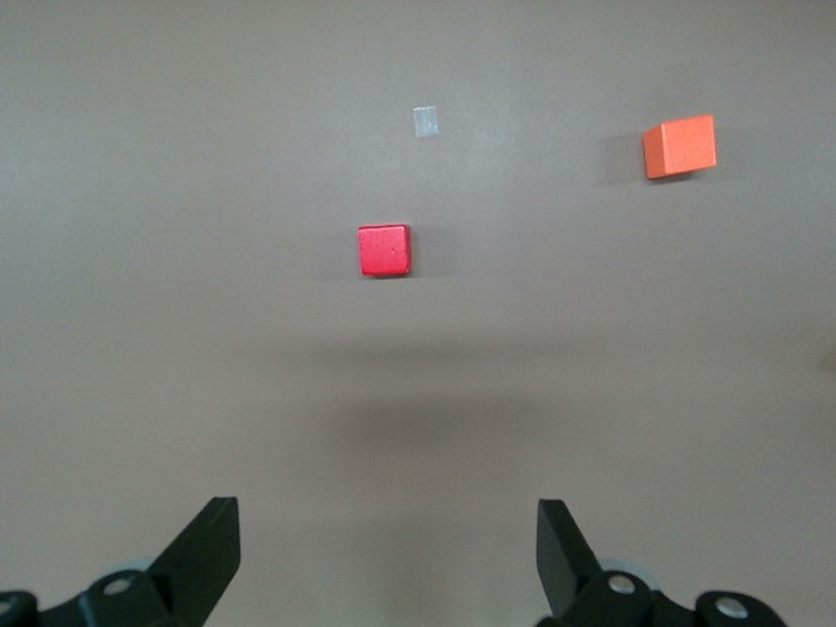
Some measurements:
Operator: Trimming the image upward from its lower edge, which of the orange cube seen at [681, 146] or the red block seen at [384, 242] is the first to be trimmed off?
Robot: The red block.
Operator: After swapping the orange cube seen at [681, 146] with the red block seen at [384, 242], is the red block seen at [384, 242] on the left or right side of the orange cube seen at [681, 146], as seen by the camera?
Robot: Right.
Operator: From this camera angle, which side of the orange cube seen at [681, 146] should you search to find the red block seen at [384, 242]: right or left?
Robot: Left.
